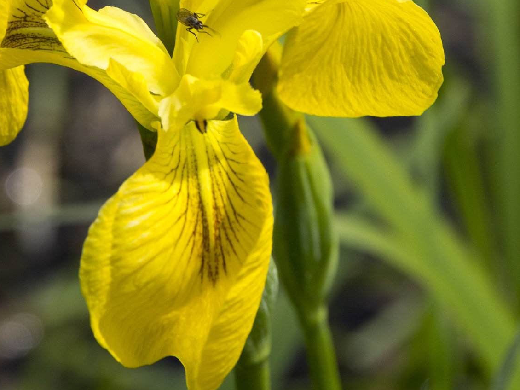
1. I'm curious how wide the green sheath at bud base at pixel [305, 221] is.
1.1 centimetres.
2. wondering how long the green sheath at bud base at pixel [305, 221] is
4.0 centimetres.
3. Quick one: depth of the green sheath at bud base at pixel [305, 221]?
22.1 centimetres.
